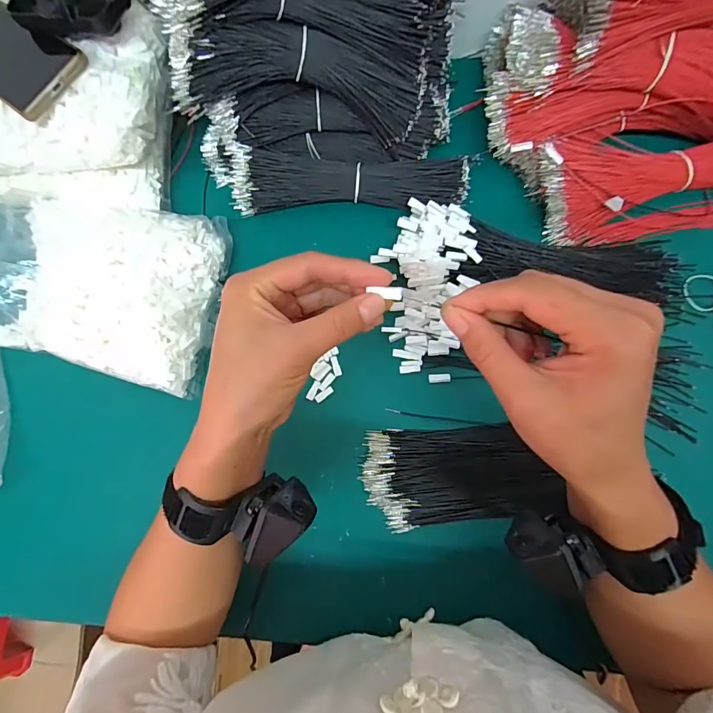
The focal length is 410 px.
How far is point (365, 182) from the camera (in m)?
0.397
